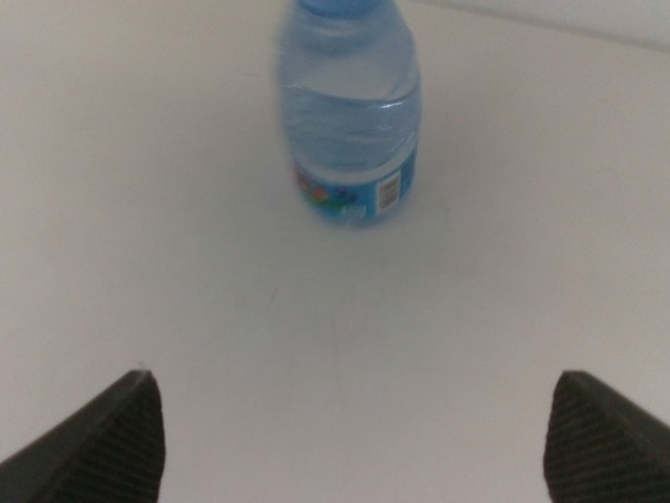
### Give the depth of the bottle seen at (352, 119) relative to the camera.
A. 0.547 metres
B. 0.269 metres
B. 0.269 metres

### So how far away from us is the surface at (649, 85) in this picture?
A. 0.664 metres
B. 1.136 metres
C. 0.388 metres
C. 0.388 metres

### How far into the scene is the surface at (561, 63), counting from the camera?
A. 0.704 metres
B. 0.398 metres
B. 0.398 metres

